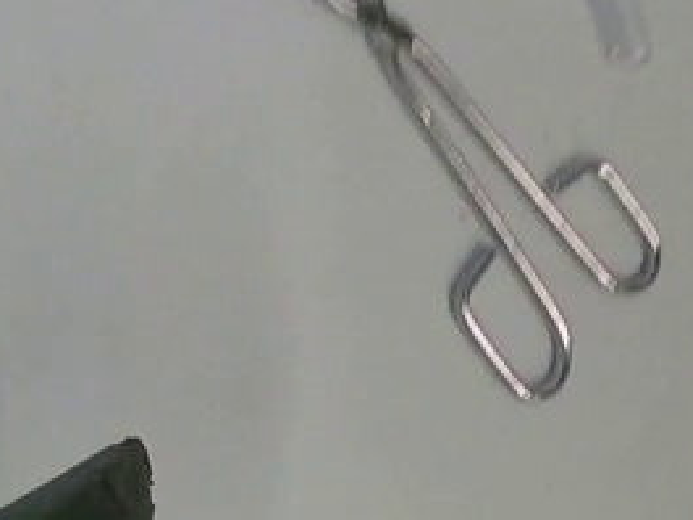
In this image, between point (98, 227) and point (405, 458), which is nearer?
point (98, 227)

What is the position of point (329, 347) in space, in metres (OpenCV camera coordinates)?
(-0.004, 0.025, 0.284)

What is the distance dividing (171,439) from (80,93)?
3.50 inches

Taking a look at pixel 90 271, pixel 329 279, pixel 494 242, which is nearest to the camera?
pixel 90 271

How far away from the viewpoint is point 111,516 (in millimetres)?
133

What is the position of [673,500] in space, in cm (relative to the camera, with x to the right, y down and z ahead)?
(11.0, 8.1, 33.2)

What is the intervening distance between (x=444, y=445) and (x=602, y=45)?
5.59 inches

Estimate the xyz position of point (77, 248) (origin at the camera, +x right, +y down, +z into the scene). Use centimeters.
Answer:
(-6.5, -0.2, 25.8)

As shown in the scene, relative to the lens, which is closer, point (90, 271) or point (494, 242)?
point (90, 271)

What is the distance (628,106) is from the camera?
33.9 cm

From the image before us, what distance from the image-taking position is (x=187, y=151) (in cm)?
27.3

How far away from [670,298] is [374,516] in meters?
0.130

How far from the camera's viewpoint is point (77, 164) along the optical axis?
0.261m

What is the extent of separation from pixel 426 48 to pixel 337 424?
0.113 m

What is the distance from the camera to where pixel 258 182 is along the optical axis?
28.0 cm

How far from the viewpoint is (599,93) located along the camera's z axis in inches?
13.17

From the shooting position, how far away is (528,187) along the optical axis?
31.8 centimetres

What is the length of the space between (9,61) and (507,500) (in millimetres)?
182

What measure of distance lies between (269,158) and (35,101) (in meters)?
0.060

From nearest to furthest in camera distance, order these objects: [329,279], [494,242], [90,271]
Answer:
1. [90,271]
2. [329,279]
3. [494,242]

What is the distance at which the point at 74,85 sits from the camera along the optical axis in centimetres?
26.2

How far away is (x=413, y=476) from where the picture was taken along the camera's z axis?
291 mm
